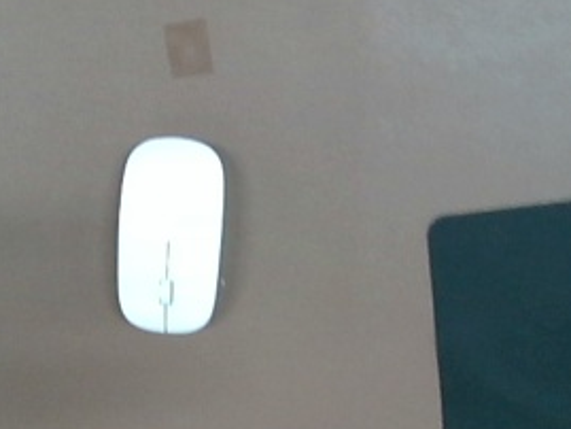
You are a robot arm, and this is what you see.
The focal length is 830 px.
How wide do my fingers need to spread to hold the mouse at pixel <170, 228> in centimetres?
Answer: approximately 5.9 centimetres
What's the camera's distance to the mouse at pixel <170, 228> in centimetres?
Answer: approximately 46.5 centimetres
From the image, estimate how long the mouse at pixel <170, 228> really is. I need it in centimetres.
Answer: approximately 11.2 centimetres
